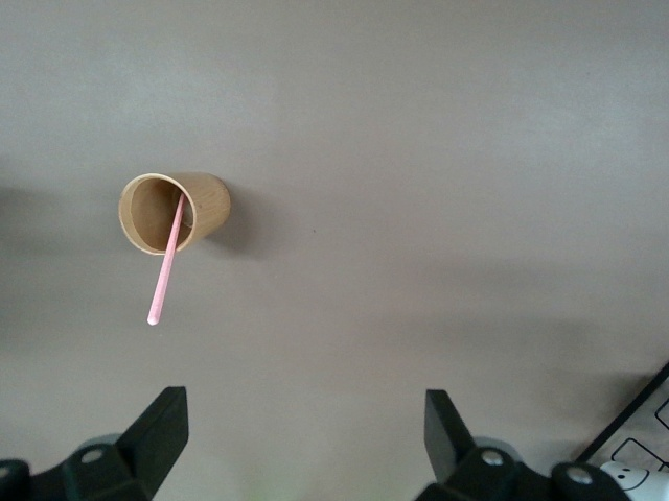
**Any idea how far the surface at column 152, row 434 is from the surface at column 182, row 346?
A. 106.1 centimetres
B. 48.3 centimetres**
B

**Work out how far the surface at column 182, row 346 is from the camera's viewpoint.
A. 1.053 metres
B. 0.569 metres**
B

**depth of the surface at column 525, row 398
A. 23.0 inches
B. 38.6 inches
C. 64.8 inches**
A

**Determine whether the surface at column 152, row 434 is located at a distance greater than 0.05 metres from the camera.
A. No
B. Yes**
B

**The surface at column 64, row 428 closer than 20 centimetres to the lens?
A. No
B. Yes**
A

